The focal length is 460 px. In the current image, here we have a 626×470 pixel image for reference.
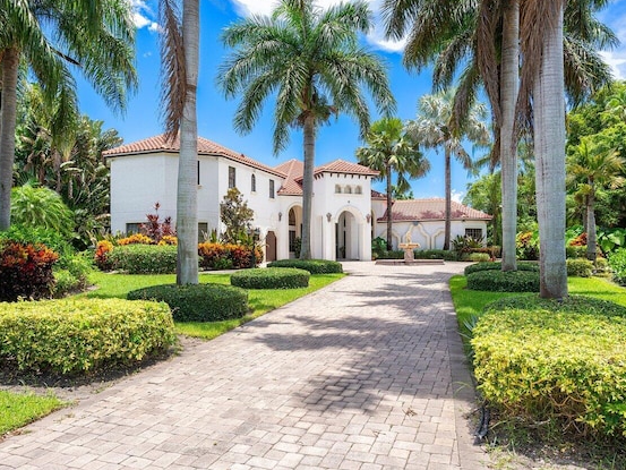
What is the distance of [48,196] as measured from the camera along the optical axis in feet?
60.6

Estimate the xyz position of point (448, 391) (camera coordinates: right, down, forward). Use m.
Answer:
(1.58, 1.82, 5.39)

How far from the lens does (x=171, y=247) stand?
68.5ft

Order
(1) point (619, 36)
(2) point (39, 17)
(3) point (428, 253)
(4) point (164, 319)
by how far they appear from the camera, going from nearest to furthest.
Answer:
(4) point (164, 319) < (2) point (39, 17) < (1) point (619, 36) < (3) point (428, 253)

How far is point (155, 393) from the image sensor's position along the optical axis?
17.3ft

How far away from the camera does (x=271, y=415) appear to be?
461 centimetres

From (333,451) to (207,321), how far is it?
5984 mm

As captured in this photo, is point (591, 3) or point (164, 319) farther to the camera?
point (591, 3)

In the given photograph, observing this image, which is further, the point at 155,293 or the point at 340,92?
the point at 340,92

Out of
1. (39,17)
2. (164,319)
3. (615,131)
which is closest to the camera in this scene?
(164,319)

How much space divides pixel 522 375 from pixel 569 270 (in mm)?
18833

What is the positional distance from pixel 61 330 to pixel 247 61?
16.1m

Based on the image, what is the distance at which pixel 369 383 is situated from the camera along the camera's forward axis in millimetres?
5635

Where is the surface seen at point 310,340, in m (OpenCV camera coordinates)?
(-0.04, 1.84, 8.05)

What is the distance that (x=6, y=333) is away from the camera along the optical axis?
5.64 meters

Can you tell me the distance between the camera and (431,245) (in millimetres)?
39644

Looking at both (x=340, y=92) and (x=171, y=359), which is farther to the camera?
(x=340, y=92)

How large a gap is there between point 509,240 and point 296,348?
1030 cm

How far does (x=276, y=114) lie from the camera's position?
19.4m

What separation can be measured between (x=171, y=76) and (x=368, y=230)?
26017 millimetres

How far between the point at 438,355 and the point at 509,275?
817cm

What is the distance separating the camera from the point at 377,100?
1971 cm

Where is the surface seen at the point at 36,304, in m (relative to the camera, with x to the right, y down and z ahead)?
(-4.09, 1.02, 6.76)
